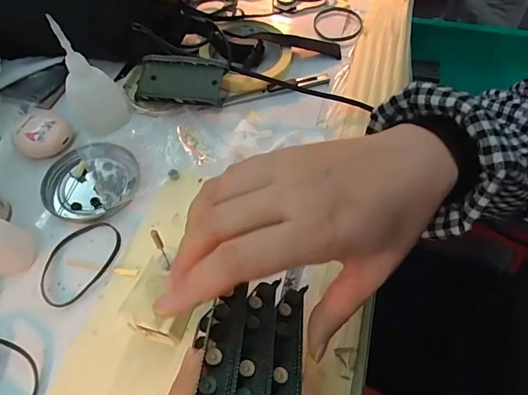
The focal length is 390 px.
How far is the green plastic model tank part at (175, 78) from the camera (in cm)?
38.7
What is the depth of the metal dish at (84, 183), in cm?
34.8
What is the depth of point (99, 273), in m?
0.308
